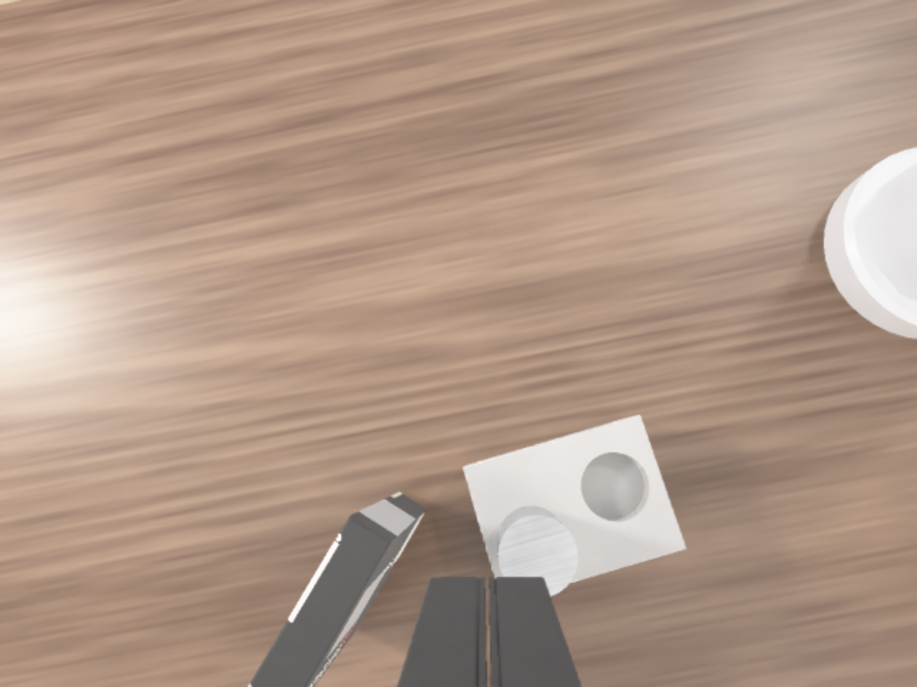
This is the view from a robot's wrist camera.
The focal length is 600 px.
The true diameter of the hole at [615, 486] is 29 mm.
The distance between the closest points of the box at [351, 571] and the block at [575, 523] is 23 mm.
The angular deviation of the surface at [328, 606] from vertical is 90 degrees.
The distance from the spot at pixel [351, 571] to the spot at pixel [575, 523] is 105 mm.
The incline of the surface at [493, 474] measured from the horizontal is 0 degrees.
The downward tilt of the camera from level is 80 degrees.
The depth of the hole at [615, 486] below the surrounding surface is 9 mm.
